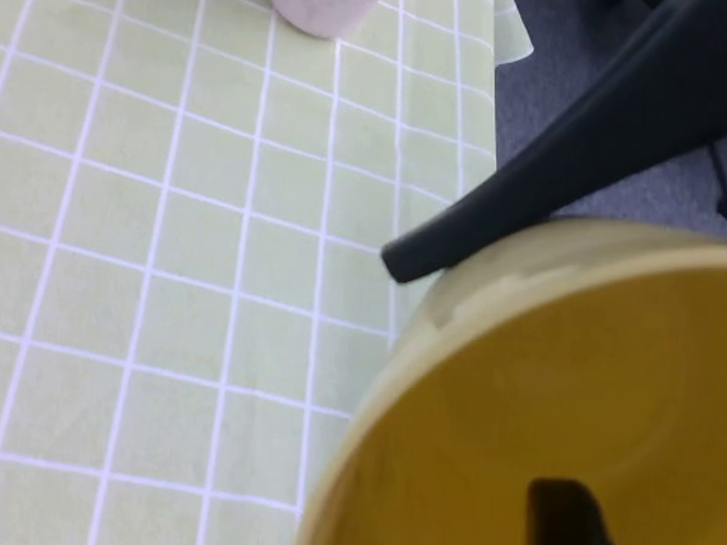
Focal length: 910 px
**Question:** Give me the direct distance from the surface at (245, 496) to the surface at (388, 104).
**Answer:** 0.24 m.

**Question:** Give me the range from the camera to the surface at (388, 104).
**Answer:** 0.49 m.

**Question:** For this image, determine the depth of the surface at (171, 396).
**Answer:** 0.34 m.

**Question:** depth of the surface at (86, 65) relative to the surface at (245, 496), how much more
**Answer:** 0.08 m.

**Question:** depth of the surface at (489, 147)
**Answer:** 0.50 m.

